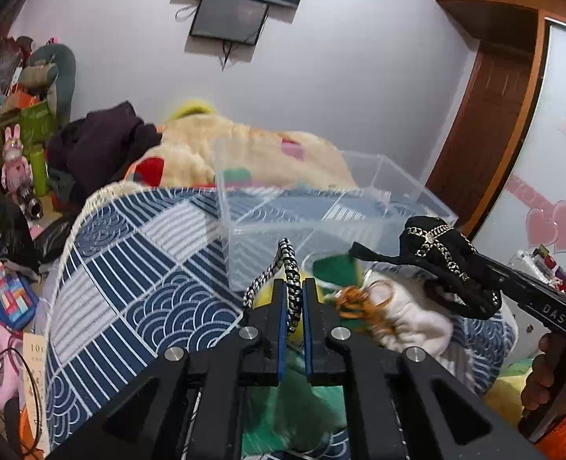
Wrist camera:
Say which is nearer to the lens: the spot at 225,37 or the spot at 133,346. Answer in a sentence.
Looking at the spot at 225,37 and the spot at 133,346, the camera sits closer to the spot at 133,346.

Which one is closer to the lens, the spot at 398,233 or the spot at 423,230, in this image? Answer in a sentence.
Of the spot at 398,233 and the spot at 423,230, the camera is closer to the spot at 423,230.

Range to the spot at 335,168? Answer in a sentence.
The distance between the lens and the spot at 335,168 is 34.5cm.

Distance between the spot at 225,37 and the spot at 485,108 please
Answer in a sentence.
A straight line from the spot at 225,37 to the spot at 485,108 would be 217.7cm long.

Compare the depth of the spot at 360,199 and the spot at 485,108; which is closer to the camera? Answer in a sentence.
Of the spot at 360,199 and the spot at 485,108, the shallower in depth is the spot at 360,199.

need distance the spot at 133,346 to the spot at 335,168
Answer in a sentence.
Between the spot at 133,346 and the spot at 335,168, the distance is 33.2cm.

